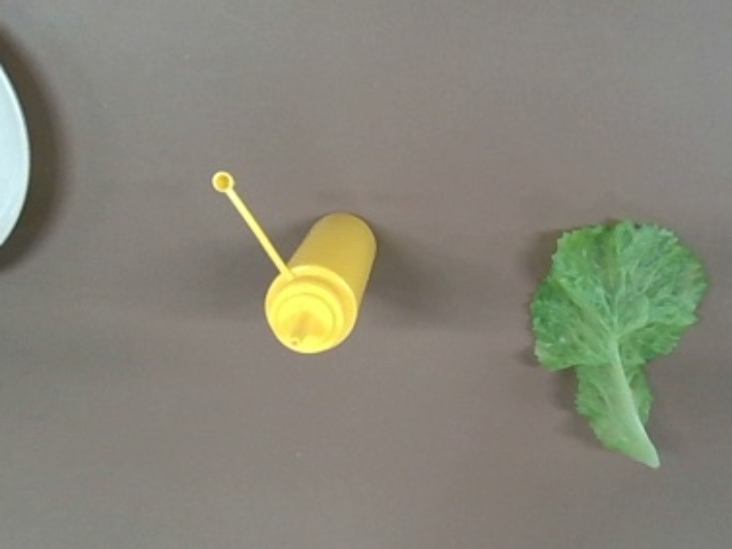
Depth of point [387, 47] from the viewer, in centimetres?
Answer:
48.6
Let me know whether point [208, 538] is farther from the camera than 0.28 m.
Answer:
yes
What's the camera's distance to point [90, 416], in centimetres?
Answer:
57.6
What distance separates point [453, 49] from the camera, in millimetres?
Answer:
483
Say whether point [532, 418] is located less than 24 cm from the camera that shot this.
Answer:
no
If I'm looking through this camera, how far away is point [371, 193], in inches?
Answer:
20.2
